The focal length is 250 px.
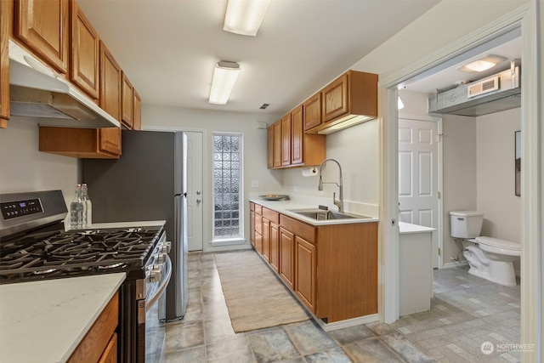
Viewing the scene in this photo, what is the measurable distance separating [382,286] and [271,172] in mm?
2924

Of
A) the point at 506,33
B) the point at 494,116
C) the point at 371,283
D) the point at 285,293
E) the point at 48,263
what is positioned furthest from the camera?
the point at 494,116

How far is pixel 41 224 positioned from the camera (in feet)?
4.92

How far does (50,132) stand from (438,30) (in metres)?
2.67

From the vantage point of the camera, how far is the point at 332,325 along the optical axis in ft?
6.79

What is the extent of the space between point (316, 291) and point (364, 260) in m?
0.50

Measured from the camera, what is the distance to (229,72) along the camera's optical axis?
2674mm

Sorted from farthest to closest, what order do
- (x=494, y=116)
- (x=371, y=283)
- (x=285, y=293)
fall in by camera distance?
1. (x=494, y=116)
2. (x=285, y=293)
3. (x=371, y=283)

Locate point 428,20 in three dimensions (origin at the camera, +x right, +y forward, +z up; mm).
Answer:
(1121, 1761, 1148)

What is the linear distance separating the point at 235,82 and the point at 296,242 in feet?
6.63

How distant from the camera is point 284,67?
8.82ft

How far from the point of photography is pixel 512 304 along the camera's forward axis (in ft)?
8.03

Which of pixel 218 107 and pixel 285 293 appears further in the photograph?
pixel 218 107

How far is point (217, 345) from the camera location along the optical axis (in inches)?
73.9

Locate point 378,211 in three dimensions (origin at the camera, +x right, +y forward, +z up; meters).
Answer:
(0.96, 2.21, -0.27)

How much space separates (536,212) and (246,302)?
2.32 meters

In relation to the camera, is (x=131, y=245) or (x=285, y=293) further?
(x=285, y=293)

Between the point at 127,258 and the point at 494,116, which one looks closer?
the point at 127,258

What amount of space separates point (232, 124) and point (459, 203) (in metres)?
3.79

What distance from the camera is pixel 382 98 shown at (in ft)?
7.13

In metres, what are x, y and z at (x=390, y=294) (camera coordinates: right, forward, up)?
(1.04, 2.16, -0.99)

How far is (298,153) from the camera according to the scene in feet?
10.7

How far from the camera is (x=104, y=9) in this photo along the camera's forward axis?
1.76m
